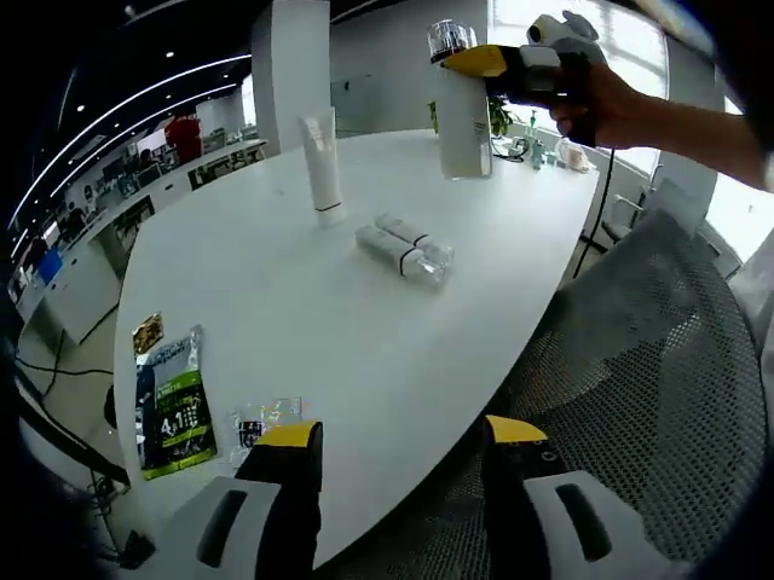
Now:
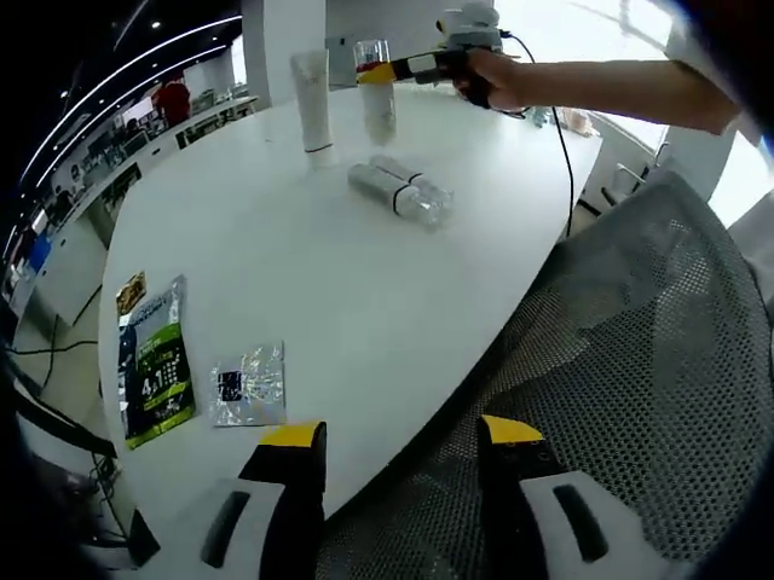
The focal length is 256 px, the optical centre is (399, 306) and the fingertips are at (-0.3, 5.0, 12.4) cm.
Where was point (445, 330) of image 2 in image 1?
[450, 384]
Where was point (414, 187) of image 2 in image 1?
[419, 251]
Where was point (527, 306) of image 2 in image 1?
[530, 354]
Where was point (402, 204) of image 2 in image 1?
[408, 267]
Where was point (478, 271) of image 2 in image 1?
[479, 328]
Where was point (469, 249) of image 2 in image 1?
[471, 307]
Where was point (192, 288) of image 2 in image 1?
[210, 336]
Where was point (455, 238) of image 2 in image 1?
[458, 296]
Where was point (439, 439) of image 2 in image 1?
[451, 477]
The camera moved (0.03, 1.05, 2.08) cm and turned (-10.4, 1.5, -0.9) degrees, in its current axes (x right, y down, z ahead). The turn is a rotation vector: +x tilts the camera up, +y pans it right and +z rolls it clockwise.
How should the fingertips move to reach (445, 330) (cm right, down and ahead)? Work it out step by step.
Same point in image 1: (450, 384)
Lens distortion: small
With the camera's turn undone = (450, 384) rotated by (10.4, -1.5, 0.9) degrees = (440, 336)
Shift in y = 336 − 330 = 6 px, too small to triangulate
Estimated depth ≈ 18.5 cm
Right of the camera = (x − centre x) × depth / focal length = (445 − 399) × 18.5 / 256 = 3.3 cm
Down from the camera = (y − centre y) × depth / focal length = (330 − 306) × 18.5 / 256 = 1.7 cm
From the fingertips = (right, down, depth) − fingertips = (3.3, 1.7, 18.5) − (-0.3, 5.0, 12.4) = (3.6, -3.3, 6.1) cm
Is that point where the fingertips would close? no
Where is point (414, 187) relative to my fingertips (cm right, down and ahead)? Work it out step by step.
Same point in image 1: (419, 251)
Lens distortion: too large to triangulate
Estimated depth ≈ 24.5 cm
Right of the camera ≈ 1.6 cm
Down from the camera ≈ -12.3 cm
From the fingertips = (right, down, depth) − fingertips = (1.6, -12.3, 24.5) − (-0.3, 5.0, 12.4) = (1.9, -17.3, 12.1) cm
Is that point where the fingertips would close? no
